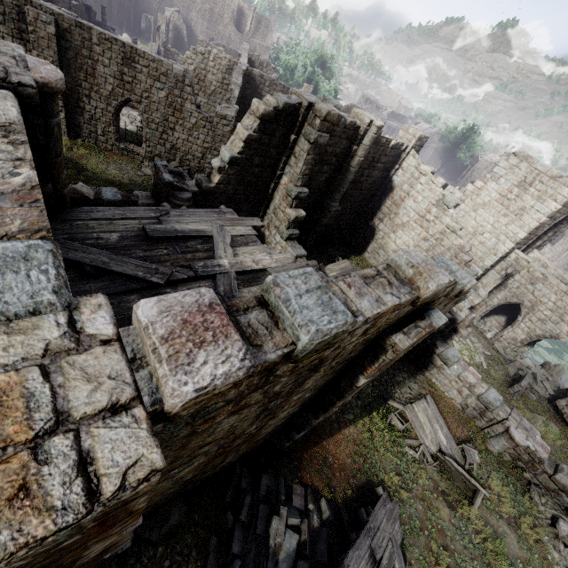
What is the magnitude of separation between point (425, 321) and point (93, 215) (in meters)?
6.31

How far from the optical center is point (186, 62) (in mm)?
24219

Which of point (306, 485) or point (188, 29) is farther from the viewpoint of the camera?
point (188, 29)

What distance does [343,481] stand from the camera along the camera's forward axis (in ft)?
29.6

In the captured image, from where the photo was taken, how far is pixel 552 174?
1650 cm

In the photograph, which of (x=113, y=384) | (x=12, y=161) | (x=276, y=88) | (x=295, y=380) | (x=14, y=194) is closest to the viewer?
(x=113, y=384)

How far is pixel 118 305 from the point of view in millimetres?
4070

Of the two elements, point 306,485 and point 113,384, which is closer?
point 113,384

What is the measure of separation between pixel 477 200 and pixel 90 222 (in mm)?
22877

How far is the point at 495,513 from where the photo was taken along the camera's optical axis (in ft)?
32.8

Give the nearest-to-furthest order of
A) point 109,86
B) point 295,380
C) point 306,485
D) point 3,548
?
point 3,548, point 295,380, point 306,485, point 109,86

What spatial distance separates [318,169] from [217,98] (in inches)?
692

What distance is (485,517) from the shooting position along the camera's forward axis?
9805mm

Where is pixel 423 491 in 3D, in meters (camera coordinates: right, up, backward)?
(4.79, -7.10, -9.73)

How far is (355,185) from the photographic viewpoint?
17.8 m

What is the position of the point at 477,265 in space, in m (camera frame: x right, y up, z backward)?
(13.62, 1.28, -19.95)

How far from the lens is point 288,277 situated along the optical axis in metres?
2.73

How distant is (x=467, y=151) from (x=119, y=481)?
299 feet

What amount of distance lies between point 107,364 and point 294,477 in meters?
8.81

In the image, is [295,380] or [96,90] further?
[96,90]

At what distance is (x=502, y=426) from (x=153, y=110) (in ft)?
82.8

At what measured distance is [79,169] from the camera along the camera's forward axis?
54.9ft

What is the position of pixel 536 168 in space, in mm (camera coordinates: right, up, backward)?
(15142, 6946, -17031)
